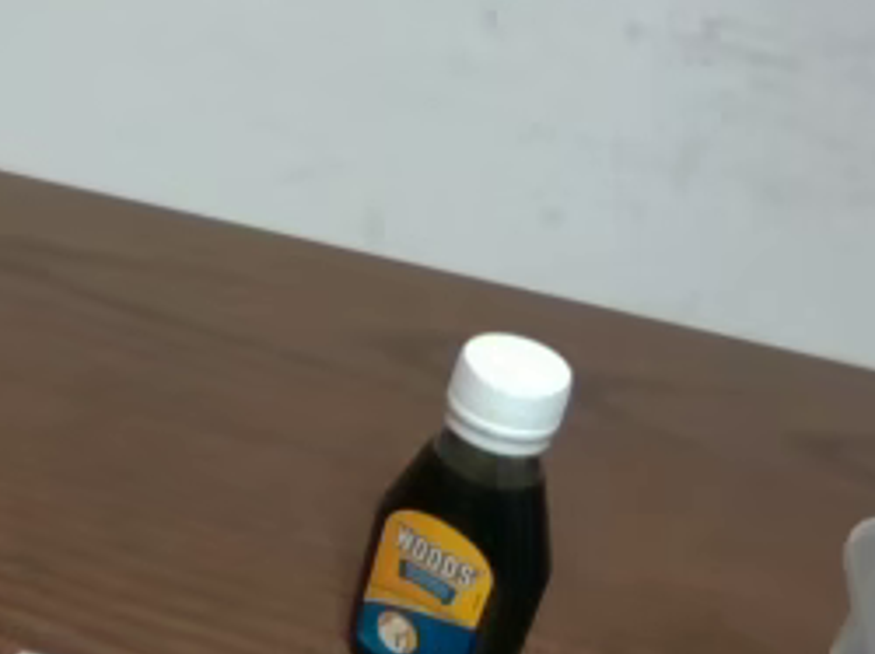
> Could a parallel gripper set to 0.06m close around the white cap? (Y/N)
Y
> Report the depth value at the small dark bottle. Answer in m. Leave out the unit.
0.314
> Where along the depth axis is the white cap, counting from the camera, in m? Leave out the unit.
0.290
